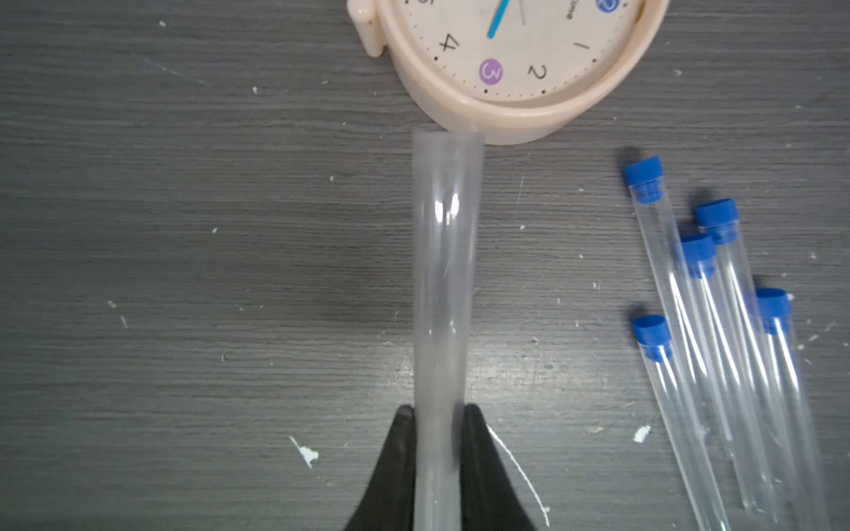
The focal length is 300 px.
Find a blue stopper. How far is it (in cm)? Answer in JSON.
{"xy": [644, 174], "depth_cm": 14.7}
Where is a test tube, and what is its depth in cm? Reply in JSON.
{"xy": [674, 397], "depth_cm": 16.8}
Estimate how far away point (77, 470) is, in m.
0.16
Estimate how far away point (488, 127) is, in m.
0.13
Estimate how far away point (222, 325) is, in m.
0.16
